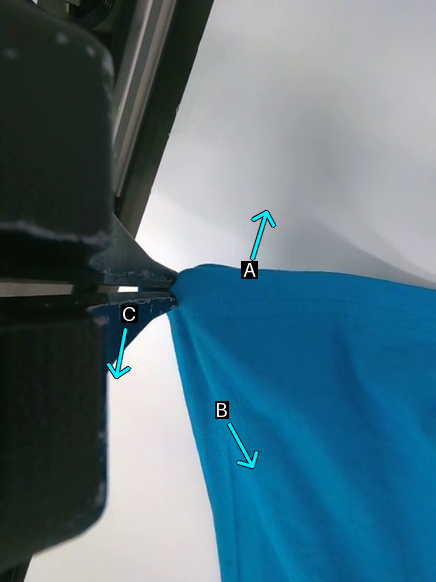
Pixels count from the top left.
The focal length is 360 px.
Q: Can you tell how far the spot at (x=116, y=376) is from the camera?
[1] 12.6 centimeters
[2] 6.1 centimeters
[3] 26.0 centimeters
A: 3
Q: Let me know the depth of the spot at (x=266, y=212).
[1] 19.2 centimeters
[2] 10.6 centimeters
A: 1
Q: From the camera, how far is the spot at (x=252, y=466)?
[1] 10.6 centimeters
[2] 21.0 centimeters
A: 2
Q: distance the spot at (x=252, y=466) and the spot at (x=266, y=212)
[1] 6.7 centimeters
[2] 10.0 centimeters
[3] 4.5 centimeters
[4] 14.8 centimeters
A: 4
